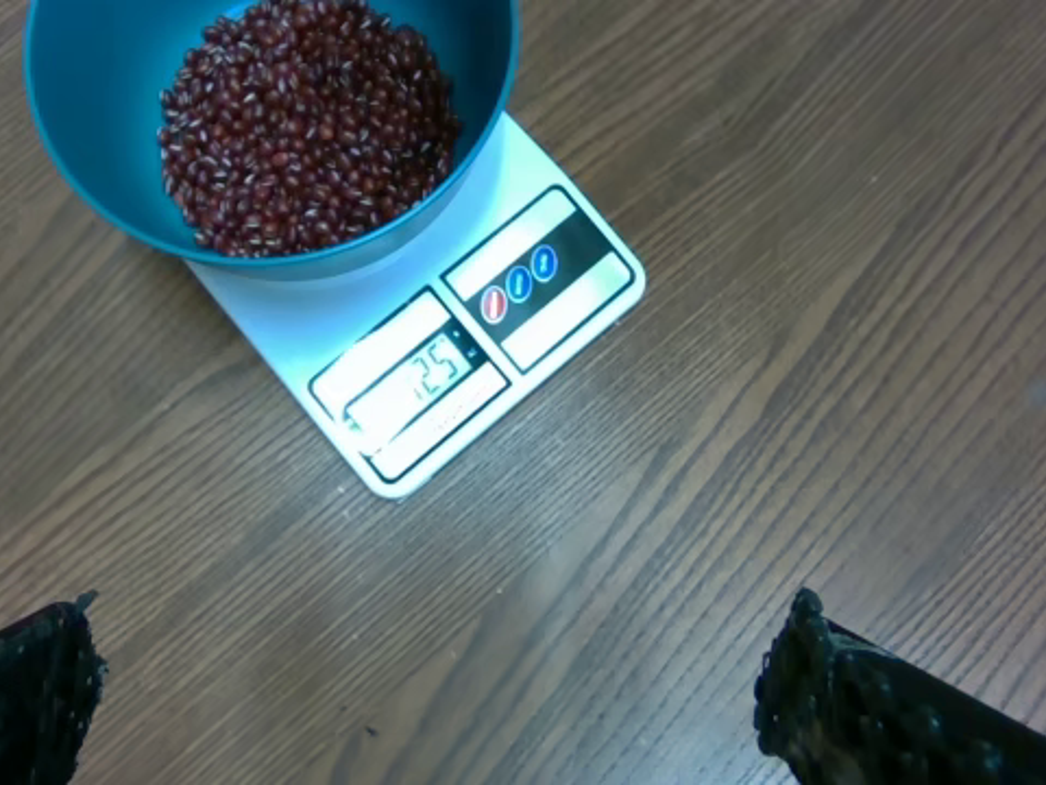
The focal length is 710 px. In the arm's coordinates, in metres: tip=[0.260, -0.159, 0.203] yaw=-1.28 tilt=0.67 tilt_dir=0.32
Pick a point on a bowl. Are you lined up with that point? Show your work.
Bowl: at (103, 44)
Going straight down, the gripper lands at: (449, 578)
Gap right in the image ≈ -0.133 m
Gap up in the image ≈ 0.196 m
Image right, in the arm's axes = (cos(yaw), sin(yaw)) = (cos(-1.28), sin(-1.28)) = (0.287, -0.958)
Image up, in the arm's axes = (-sin(yaw), cos(yaw)) = (0.958, 0.287)
Move = gap right × image right + gap up × image up = -0.133 × (0.287, -0.958) + 0.196 × (0.958, 0.287) = (0.150, 0.184) m
New position = tip + move = (0.260, -0.159) + (0.150, 0.184) = (0.410, 0.025) m
Length of the move = √(0.150² + 0.184²) = 0.237 m
Lined up (within 0.02 m)? 0.237 ≥ 0.02, so no
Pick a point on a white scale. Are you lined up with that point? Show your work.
White scale: at (408, 347)
Going straight down, the gripper lands at: (449, 578)
Gap right in the image ≈ -0.019 m
Gap up in the image ≈ 0.094 m
Image right, in the arm's axes = (cos(yaw), sin(yaw)) = (cos(-1.28), sin(-1.28)) = (0.287, -0.958)
Image up, in the arm's axes = (-sin(yaw), cos(yaw)) = (0.958, 0.287)
Move = gap right × image right + gap up × image up = -0.019 × (0.287, -0.958) + 0.094 × (0.958, 0.287) = (0.085, 0.045) m
New position = tip + move = (0.260, -0.159) + (0.085, 0.045) = (0.345, -0.114) m
Length of the move = √(0.085² + 0.045²) = 0.096 m
Lined up (within 0.02 m)? 0.096 ≥ 0.02, so no
